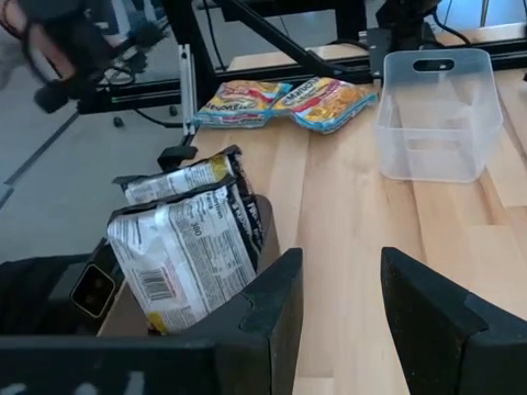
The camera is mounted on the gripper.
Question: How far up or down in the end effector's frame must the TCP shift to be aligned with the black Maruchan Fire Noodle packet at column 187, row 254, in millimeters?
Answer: 90 mm down

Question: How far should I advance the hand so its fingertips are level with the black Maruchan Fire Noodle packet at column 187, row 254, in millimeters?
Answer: ~166 mm

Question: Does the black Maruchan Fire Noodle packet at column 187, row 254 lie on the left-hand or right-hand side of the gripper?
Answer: left

